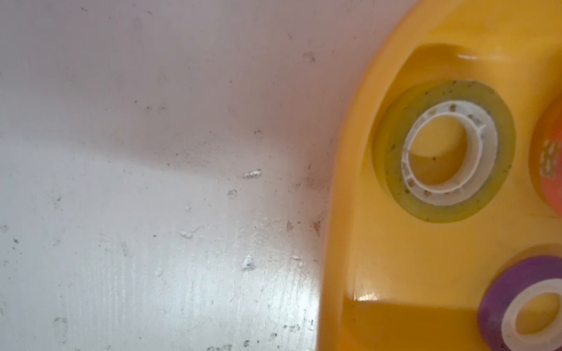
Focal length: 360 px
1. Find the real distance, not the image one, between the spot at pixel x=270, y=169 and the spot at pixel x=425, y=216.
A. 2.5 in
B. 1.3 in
A. 2.5 in
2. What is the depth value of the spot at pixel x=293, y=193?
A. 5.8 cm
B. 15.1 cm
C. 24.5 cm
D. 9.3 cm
B. 15.1 cm
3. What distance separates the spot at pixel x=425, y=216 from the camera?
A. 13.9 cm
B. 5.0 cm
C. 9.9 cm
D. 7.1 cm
A. 13.9 cm
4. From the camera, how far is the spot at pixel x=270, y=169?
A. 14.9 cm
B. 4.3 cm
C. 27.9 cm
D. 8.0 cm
A. 14.9 cm
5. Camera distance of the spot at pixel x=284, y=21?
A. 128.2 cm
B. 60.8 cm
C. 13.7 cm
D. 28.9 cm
C. 13.7 cm
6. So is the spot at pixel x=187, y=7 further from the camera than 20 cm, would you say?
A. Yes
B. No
B. No
